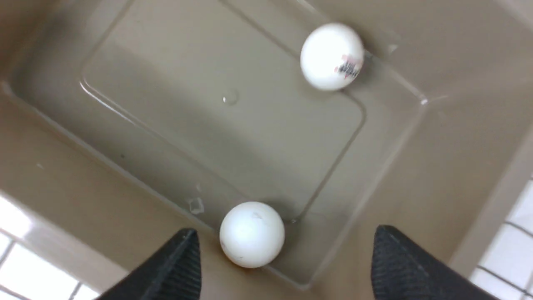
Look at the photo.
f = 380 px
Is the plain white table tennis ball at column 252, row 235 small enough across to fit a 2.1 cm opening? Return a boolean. false
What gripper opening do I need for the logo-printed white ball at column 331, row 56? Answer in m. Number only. 0.041
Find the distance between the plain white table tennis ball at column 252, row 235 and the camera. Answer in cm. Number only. 21.8
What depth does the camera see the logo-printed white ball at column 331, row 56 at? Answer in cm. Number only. 23.1
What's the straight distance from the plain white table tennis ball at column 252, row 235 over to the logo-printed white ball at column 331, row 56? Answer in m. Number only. 0.118
